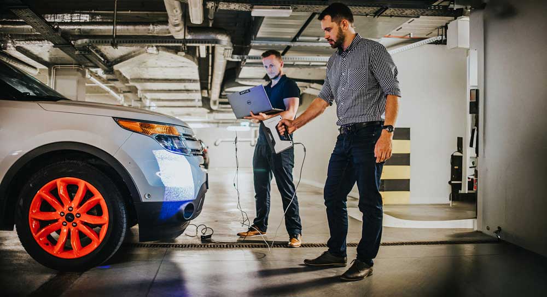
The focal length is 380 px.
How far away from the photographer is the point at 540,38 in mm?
2834

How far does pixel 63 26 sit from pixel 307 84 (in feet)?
19.4

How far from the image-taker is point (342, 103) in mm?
2428

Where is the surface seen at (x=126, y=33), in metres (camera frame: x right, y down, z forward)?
(-2.25, -1.76, 5.78)

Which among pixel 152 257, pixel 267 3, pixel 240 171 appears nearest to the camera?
pixel 152 257

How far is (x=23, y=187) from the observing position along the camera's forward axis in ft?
7.39

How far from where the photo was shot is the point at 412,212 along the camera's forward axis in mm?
5270

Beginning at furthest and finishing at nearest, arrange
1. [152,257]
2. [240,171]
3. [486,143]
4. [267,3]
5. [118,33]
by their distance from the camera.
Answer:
[240,171] > [118,33] > [267,3] > [486,143] > [152,257]

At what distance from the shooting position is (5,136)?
86.4 inches

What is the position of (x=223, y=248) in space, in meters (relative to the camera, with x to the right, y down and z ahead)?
(-0.39, 0.79, 2.98)

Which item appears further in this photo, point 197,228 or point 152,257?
point 197,228

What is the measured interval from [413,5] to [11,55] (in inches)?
309

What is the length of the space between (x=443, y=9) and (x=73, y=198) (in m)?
4.59

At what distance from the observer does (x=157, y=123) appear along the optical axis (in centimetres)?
237

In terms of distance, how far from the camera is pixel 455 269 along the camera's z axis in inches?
97.3

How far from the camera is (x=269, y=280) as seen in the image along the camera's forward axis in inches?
86.7

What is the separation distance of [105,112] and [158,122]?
0.31 meters

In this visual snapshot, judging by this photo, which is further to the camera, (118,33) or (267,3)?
(118,33)

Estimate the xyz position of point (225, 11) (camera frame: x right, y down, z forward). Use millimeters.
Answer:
(-807, -2284, 6305)

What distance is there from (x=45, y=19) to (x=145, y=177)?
456cm

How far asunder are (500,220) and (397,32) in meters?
4.01

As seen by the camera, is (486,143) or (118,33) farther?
(118,33)

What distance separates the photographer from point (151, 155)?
225 centimetres
